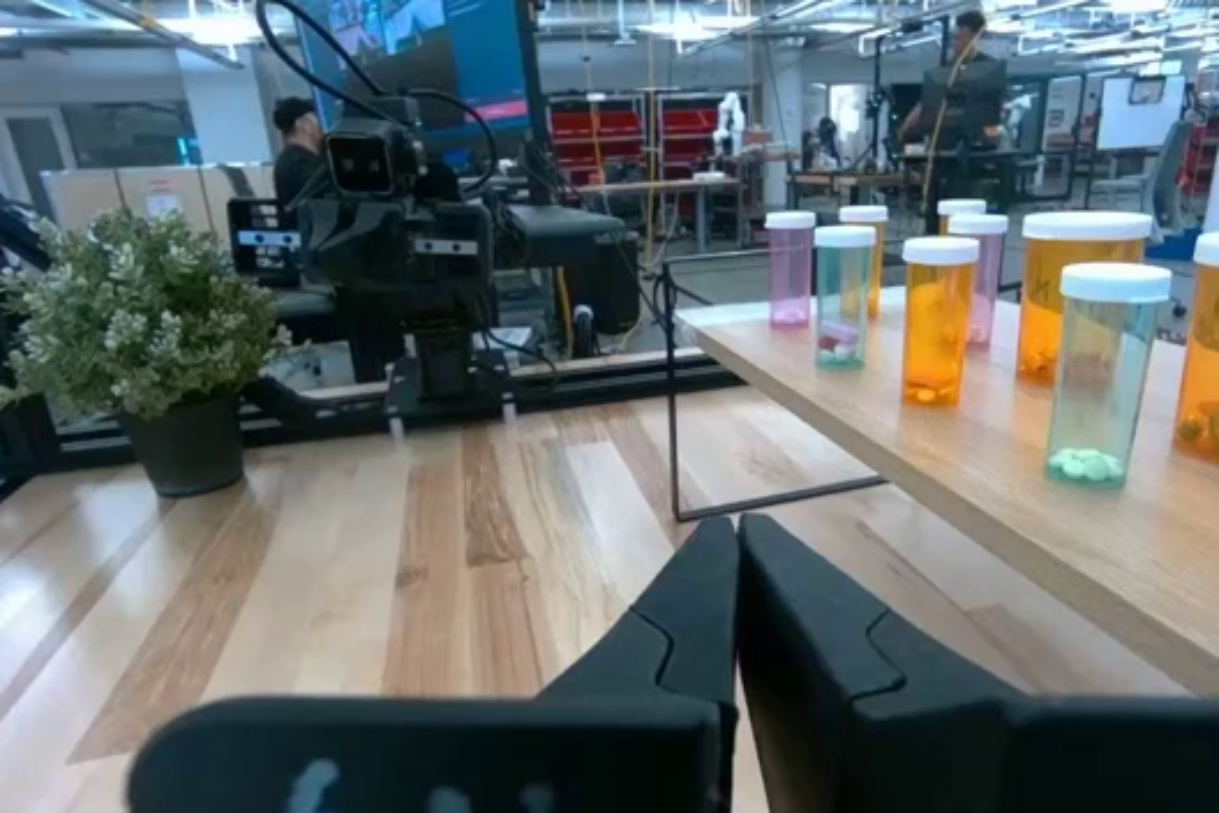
- What's the z-distance of the shelf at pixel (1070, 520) from the camera (millimeters)?
- 205mm.
- How far apart, point to point, are the shelf and the medicine bottles at pixel (1107, 368) (millimeters)?
- 47mm or so.
- What size is the medicine bottles along its longest edge (millimeters)?
- It's 66mm long.
